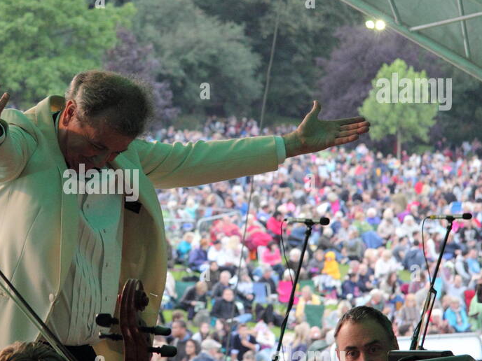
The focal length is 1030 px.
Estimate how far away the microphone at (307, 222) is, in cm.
551.6
